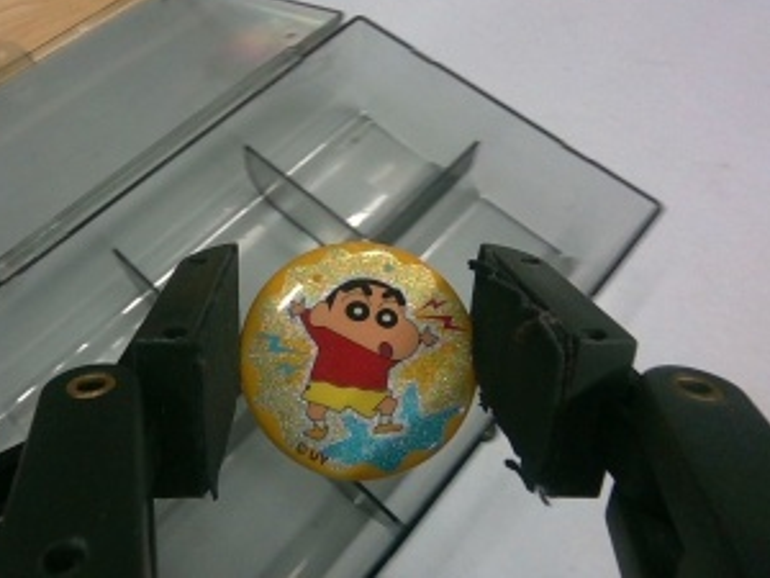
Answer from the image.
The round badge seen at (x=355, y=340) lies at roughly 8.9 cm from the camera.
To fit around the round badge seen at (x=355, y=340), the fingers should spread 3.7 cm.
